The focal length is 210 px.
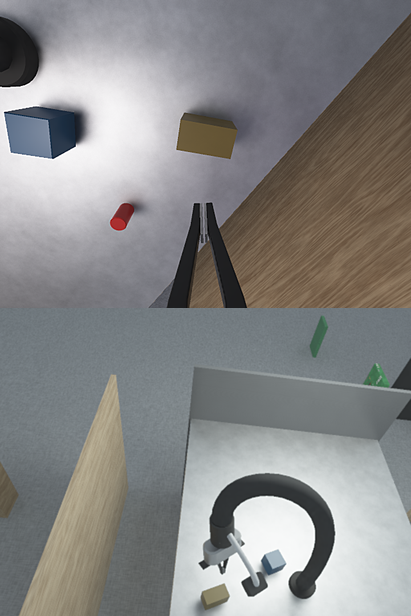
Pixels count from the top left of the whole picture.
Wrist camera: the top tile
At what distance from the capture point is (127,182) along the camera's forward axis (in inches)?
14.36

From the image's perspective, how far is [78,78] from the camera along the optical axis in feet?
1.00

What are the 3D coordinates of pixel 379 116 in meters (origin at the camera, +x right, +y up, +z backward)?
(0.552, 0.119, -0.655)

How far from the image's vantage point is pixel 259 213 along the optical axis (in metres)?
0.91

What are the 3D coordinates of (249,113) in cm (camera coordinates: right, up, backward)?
(6.8, 6.3, -32.4)

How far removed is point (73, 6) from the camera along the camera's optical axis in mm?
273

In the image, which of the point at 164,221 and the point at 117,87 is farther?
the point at 164,221

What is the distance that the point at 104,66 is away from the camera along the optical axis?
0.30 metres

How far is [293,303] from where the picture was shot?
559mm

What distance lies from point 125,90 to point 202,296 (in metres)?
0.96

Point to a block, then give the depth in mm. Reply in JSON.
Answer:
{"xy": [206, 135], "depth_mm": 278}

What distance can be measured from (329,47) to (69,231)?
0.54 metres

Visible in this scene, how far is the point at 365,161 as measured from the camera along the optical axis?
24.03 inches

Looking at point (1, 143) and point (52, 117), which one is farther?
point (1, 143)

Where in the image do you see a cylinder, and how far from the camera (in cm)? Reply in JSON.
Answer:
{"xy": [122, 217], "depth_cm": 34.4}

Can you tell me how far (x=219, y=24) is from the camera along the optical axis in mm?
281

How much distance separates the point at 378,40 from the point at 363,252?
17.83 inches

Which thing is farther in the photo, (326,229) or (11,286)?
(326,229)

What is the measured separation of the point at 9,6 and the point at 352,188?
81.1cm
